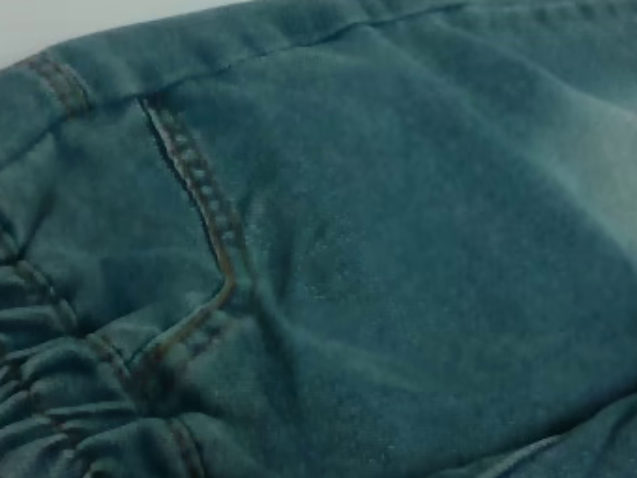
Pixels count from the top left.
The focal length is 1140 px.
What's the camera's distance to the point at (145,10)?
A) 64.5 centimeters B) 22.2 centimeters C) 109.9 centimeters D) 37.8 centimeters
D) 37.8 centimeters
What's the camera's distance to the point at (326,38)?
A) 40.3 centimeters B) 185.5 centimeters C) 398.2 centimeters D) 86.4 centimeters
A) 40.3 centimeters
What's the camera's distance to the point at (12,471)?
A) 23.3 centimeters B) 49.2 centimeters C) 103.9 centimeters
A) 23.3 centimeters
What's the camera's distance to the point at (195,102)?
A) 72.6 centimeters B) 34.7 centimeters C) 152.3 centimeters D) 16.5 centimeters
B) 34.7 centimeters
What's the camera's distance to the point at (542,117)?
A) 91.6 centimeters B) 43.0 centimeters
B) 43.0 centimeters
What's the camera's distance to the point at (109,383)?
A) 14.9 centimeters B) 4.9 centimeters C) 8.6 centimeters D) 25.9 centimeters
D) 25.9 centimeters
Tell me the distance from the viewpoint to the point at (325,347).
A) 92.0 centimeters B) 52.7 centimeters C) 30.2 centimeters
C) 30.2 centimeters
